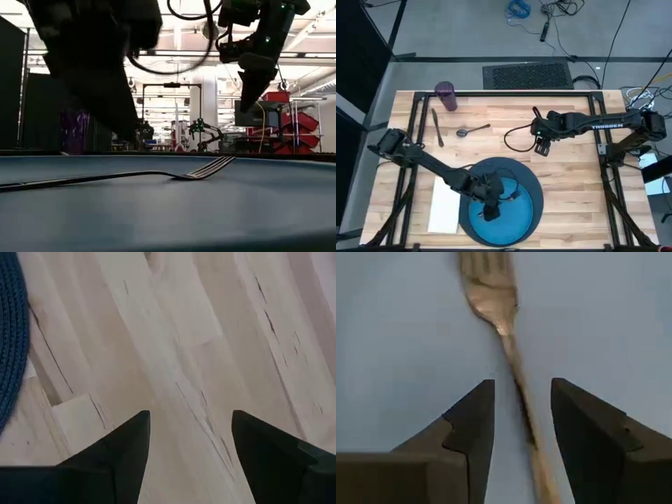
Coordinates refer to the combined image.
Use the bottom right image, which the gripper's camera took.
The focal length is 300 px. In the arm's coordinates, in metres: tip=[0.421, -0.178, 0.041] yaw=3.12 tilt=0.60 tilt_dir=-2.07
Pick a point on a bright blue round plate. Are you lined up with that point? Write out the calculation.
Bright blue round plate: at (339, 349)
Going straight down, the gripper lands at: (496, 394)
Offset right in the image: about -0.070 m
Offset up in the image: about 0.019 m
Image right, in the arm's axes = (cos(yaw), sin(yaw)) = (cos(3.12), sin(3.12)) = (-1.000, 0.022)
Image up, in the arm's axes = (-sin(yaw), cos(yaw)) = (-0.022, -1.000)
Move = offset right * image right + offset up * image up = -0.070 * (-1.000, 0.022) + 0.019 * (-0.022, -1.000) = (0.070, -0.021) m
Target = tip + move = (0.421, -0.178) + (0.070, -0.021) = (0.491, -0.199) m
Distance to move = sqrt(0.070^2 + (-0.021)^2) = 0.073 m
Lined up (within 0.02 m)? 0.073 >= 0.02, so no
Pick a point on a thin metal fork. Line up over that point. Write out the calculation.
Thin metal fork: at (487, 285)
Going straight down, the gripper lands at: (496, 394)
Offset right in the image: about -0.006 m
Offset up in the image: about 0.054 m
Image right, in the arm's axes = (cos(yaw), sin(yaw)) = (cos(3.12), sin(3.12)) = (-1.000, 0.022)
Image up, in the arm's axes = (-sin(yaw), cos(yaw)) = (-0.022, -1.000)
Move = offset right * image right + offset up * image up = -0.006 * (-1.000, 0.022) + 0.054 * (-0.022, -1.000) = (0.005, -0.054) m
Target = tip + move = (0.421, -0.178) + (0.005, -0.054) = (0.426, -0.232) m
Distance to move = sqrt(0.005^2 + (-0.054)^2) = 0.054 m
Lined up before the move (within 0.02 m)? 0.054 >= 0.02, so no
